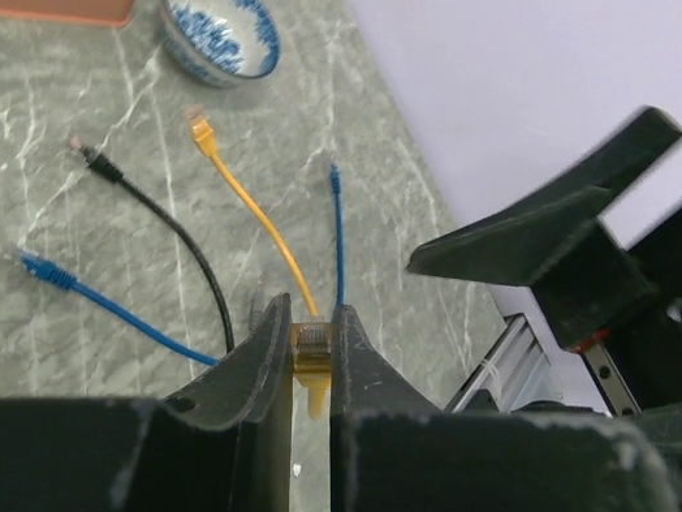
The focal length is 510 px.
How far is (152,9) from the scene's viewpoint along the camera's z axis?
18.26 inches

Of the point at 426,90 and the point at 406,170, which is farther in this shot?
the point at 426,90

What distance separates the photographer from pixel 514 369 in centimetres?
70.1

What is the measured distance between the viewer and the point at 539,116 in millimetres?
665

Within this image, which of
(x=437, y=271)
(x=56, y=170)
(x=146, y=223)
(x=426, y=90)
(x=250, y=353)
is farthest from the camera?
(x=426, y=90)

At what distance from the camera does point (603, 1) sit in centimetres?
58.4

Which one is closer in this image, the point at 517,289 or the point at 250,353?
the point at 250,353

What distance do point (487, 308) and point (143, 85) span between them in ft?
1.70

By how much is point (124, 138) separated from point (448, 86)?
0.48 metres

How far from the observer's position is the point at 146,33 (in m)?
0.45

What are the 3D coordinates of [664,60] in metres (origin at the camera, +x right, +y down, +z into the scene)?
(0.366, -0.221, 0.570)

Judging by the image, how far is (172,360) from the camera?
1.207ft

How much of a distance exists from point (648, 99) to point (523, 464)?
688mm

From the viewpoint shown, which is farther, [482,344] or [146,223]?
[482,344]

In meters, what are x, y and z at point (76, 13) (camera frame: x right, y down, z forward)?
(-0.209, -0.191, 0.396)

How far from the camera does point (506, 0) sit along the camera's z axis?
0.64m

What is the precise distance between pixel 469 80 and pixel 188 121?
420 mm

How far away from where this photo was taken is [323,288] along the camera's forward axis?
500mm

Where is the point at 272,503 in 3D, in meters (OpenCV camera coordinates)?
(-0.012, 0.044, 0.091)

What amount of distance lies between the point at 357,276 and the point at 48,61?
33.3cm

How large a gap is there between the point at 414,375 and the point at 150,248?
0.31 m

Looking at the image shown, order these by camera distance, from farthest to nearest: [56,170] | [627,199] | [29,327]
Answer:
[627,199] > [56,170] > [29,327]

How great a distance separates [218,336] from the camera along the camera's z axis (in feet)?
1.31
